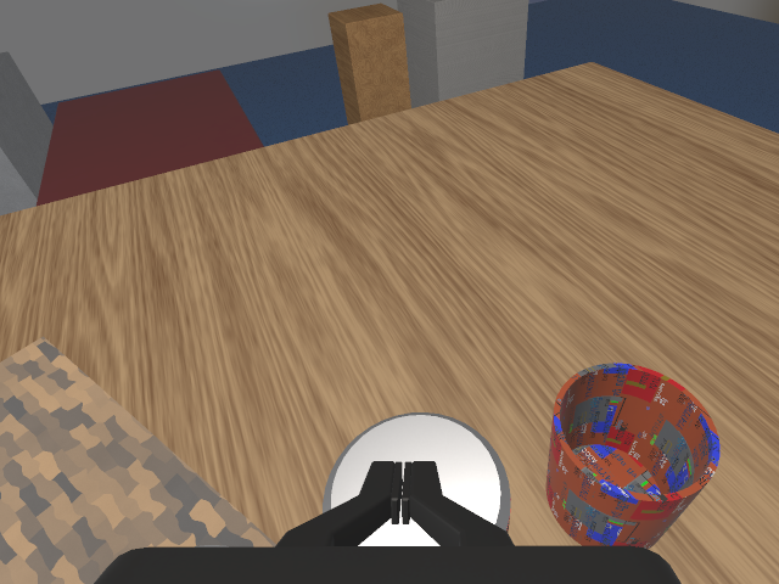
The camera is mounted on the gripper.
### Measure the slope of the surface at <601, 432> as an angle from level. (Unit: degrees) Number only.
87

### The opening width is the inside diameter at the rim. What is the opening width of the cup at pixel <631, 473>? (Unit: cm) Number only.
7.1

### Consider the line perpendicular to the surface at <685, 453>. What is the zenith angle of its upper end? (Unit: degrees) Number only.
87

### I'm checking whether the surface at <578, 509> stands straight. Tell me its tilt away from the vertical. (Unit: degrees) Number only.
3

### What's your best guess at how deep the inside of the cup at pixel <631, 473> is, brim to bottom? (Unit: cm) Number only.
7.4

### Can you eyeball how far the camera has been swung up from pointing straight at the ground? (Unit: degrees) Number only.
48

